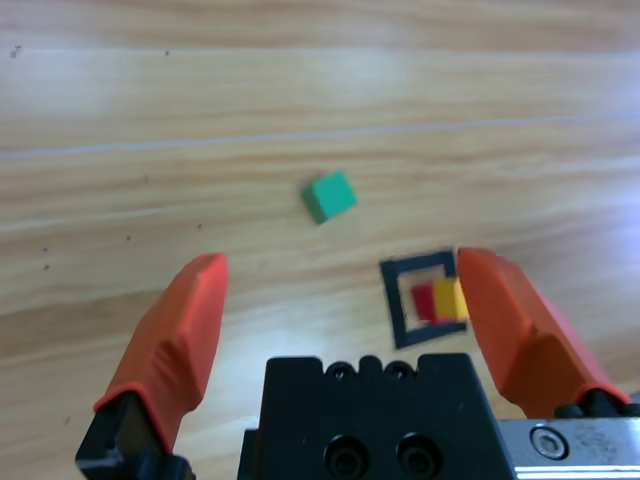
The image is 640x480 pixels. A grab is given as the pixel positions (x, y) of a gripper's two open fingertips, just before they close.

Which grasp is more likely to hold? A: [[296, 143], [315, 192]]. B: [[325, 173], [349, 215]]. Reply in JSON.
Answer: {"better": "B", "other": "finger_hits_object"}

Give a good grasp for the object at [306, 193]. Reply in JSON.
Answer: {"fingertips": [[293, 188], [353, 215]]}

